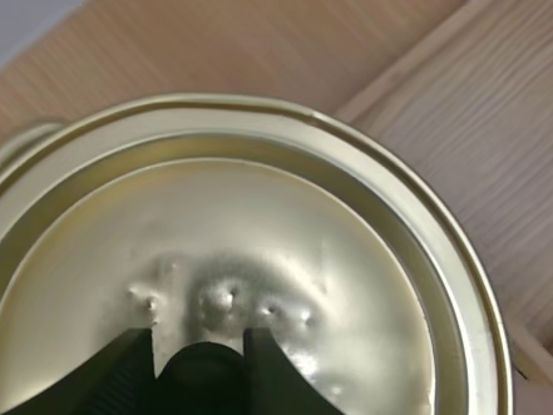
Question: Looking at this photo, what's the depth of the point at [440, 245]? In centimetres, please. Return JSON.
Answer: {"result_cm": 14.0}

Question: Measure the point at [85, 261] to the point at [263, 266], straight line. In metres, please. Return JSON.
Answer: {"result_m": 0.054}

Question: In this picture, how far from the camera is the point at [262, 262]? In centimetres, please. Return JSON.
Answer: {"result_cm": 14.7}

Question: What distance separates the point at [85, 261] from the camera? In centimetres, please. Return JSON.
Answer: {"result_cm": 14.5}

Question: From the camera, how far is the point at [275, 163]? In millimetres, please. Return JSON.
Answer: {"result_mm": 150}

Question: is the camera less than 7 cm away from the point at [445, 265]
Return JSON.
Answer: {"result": false}

